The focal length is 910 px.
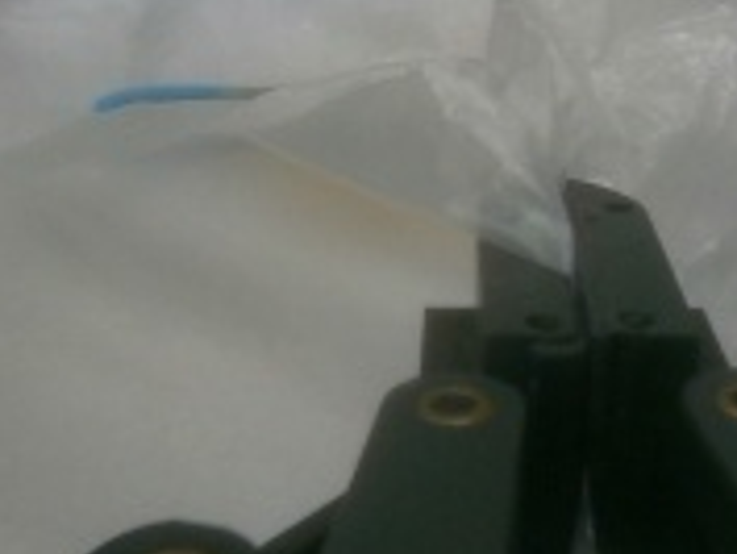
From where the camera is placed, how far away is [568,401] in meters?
0.081

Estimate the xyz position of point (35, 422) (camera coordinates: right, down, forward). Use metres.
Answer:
(-0.102, 0.044, 0.299)

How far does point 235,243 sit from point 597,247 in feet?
0.819

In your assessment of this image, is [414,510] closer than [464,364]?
Yes

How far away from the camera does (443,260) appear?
1.022 ft

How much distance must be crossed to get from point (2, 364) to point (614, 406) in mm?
275

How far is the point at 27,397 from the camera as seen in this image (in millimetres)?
306

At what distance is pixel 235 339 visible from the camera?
30.5cm

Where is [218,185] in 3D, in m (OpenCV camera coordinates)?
(-0.056, -0.036, 0.353)

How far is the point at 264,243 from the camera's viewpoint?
1.083 ft

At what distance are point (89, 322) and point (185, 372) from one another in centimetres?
4.3

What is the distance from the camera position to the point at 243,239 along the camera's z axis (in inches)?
13.11

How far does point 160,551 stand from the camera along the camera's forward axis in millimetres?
60

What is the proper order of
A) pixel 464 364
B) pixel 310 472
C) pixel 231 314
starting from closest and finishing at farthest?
pixel 464 364, pixel 310 472, pixel 231 314

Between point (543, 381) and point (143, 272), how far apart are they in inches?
10.55

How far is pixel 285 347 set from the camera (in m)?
0.300

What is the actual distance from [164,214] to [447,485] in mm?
299

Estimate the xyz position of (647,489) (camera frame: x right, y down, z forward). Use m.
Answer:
(0.025, 0.019, 0.080)

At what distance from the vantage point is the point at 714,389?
0.070m

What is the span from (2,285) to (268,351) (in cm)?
10.6

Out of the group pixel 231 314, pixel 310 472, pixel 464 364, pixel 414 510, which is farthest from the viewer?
pixel 231 314

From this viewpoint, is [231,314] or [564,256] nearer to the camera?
[564,256]
